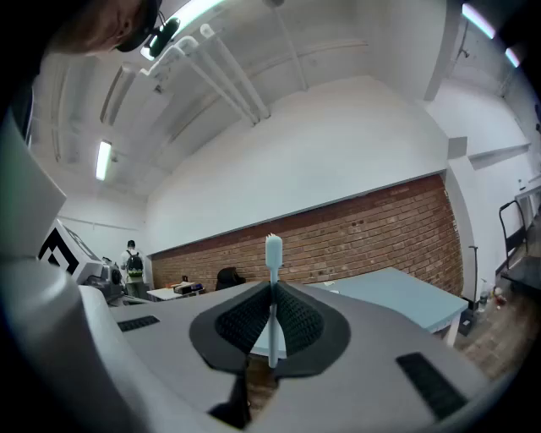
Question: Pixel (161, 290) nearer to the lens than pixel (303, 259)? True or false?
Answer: false

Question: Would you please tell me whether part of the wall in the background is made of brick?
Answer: Yes, the lower part of the background wall is brick.

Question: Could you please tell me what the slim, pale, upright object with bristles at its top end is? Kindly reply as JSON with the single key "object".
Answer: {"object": "toothbrush"}

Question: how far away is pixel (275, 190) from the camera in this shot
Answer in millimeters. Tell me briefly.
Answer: Roughly 1256 millimetres from the viewpoint.

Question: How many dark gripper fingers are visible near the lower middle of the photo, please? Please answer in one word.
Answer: Two

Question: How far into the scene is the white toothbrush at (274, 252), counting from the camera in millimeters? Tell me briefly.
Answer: Estimated at 104 millimetres.

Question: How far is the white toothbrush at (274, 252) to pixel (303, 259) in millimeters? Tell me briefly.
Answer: It's about 1166 millimetres.

